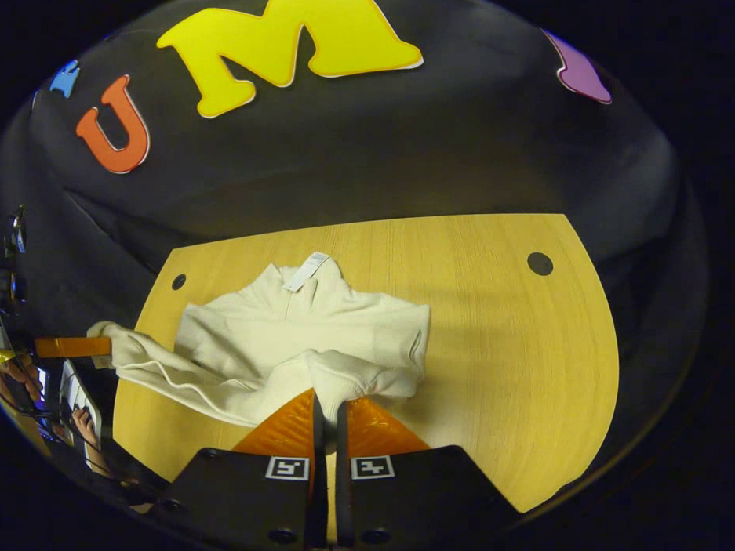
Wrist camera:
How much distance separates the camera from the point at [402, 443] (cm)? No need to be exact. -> The camera is 8 centimeters from the point at [402, 443].
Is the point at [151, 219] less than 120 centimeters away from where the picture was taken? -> Yes
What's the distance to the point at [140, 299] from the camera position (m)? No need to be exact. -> Maybe 0.71 meters.
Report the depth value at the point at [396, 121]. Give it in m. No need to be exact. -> Approximately 0.33 meters.
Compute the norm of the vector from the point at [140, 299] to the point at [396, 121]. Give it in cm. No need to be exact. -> Approximately 111 centimeters.
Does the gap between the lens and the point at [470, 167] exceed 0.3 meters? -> Yes
